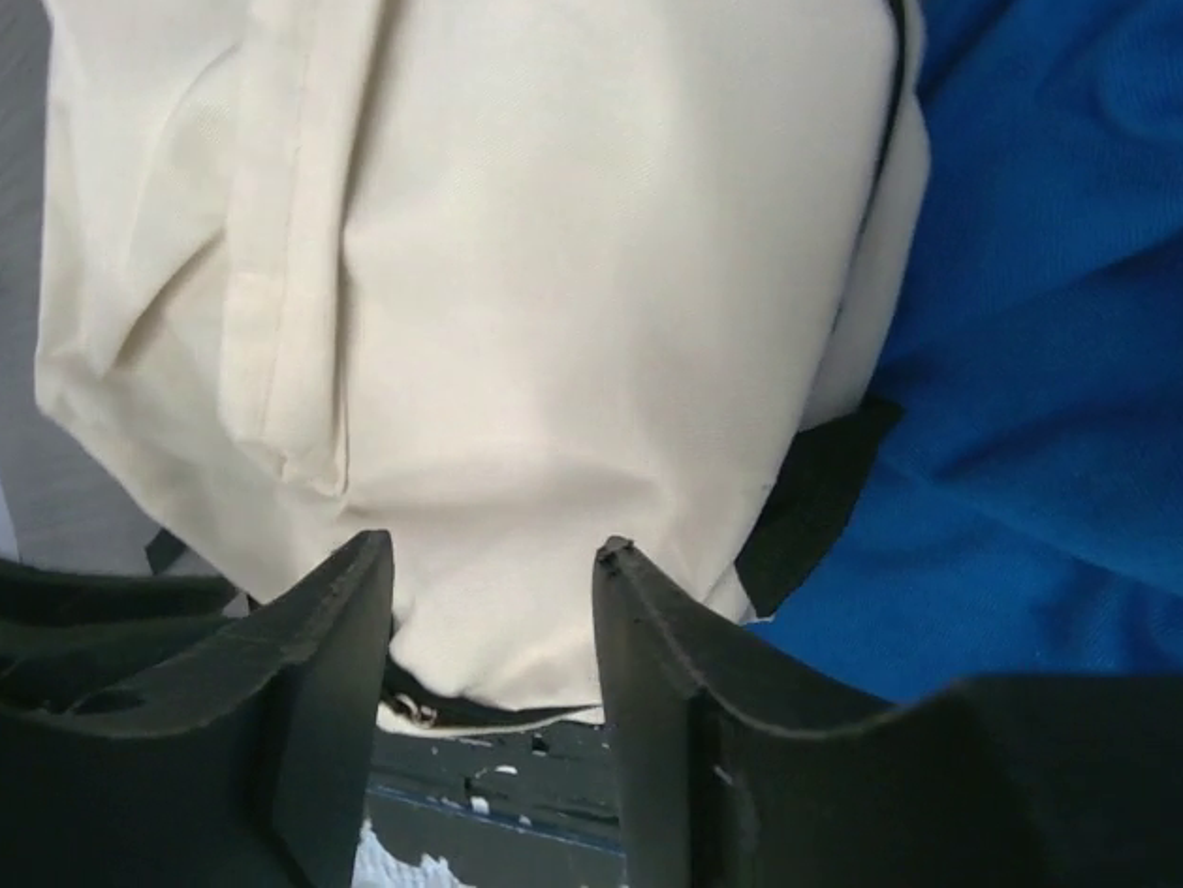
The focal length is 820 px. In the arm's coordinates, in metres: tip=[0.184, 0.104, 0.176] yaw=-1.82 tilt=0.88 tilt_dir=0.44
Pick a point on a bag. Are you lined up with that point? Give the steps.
Bag: pixel (476, 230)
Where the gripper would land if it went straight down: (676, 460)
Offset right in the picture ≈ -0.064 m
Offset up in the picture ≈ 0.058 m
Picture right, in the arm's axes = (cos(yaw), sin(yaw)) = (cos(-1.82), sin(-1.82)) = (-0.247, -0.969)
Picture up, in the arm's axes = (-sin(yaw), cos(yaw)) = (0.969, -0.247)
Move = offset right × picture right + offset up × picture up = -0.064 × (-0.247, -0.969) + 0.058 × (0.969, -0.247) = (0.072, 0.048) m
Goal = tip + move = (0.184, 0.104) + (0.072, 0.048) = (0.256, 0.152) m
Length of the move = √(0.072² + 0.048²) = 0.087 m
Lined up (within 0.02 m)? 0.087 ≥ 0.02, so no
